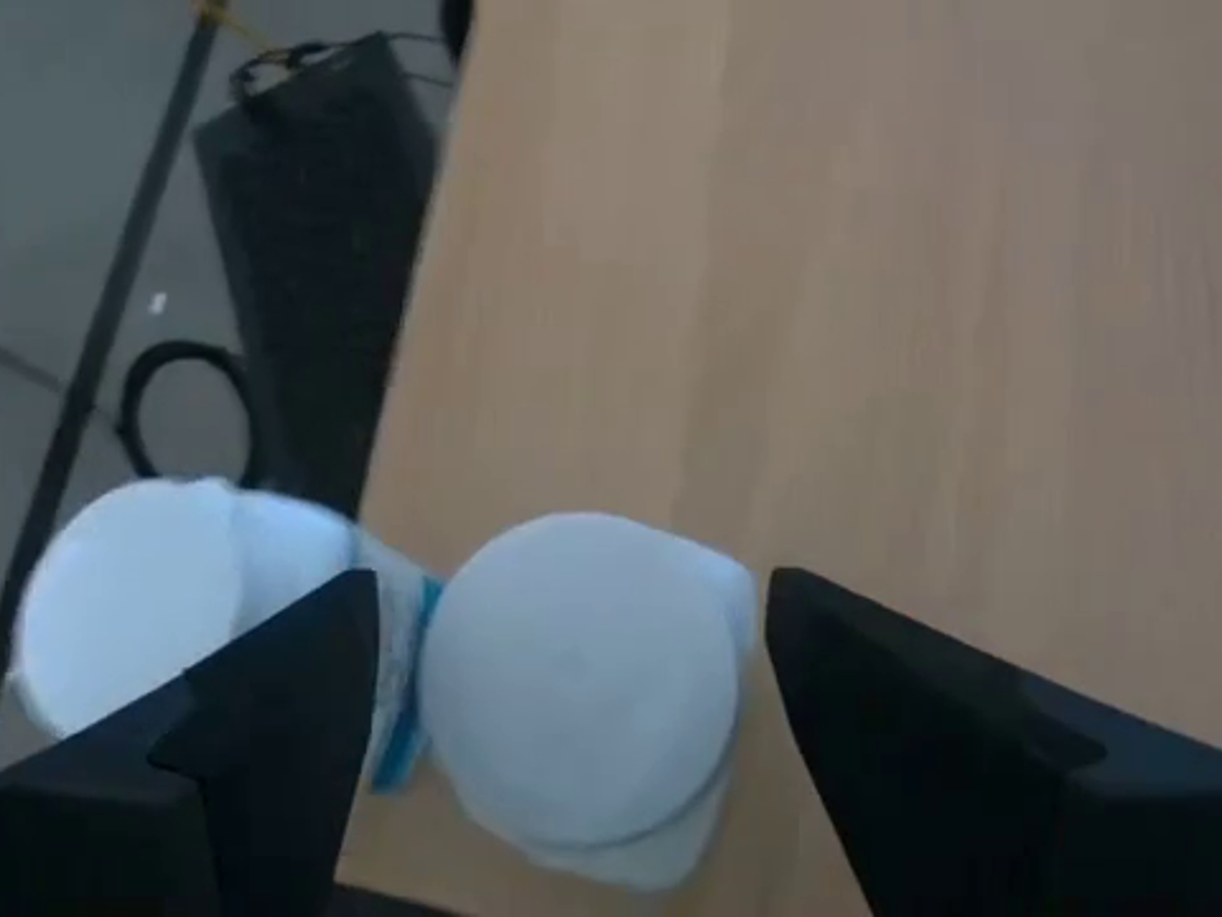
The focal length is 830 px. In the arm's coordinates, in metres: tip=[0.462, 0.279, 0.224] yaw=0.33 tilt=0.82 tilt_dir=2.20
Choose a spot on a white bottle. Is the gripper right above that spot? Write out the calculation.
White bottle: at (174, 564)
Where the gripper would land: (594, 628)
Error right in the picture ≈ -0.051 m
Error up in the picture ≈ 0.007 m
Picture right, in the arm's axes = (cos(yaw), sin(yaw)) = (cos(0.33), sin(0.33)) = (0.946, 0.324)
Picture up, in the arm's axes = (-sin(yaw), cos(yaw)) = (-0.324, 0.946)
Move = error right × picture right + error up × picture up = -0.051 × (0.946, 0.324) + 0.007 × (-0.324, 0.946) = (-0.051, -0.010) m
Target = tip + move = (0.462, 0.279) + (-0.051, -0.010) = (0.411, 0.269) m
Distance to move = √((-0.051)² + (-0.010)²) = 0.052 m
Lined up (within 0.02 m)? 0.052 ≥ 0.02, so no
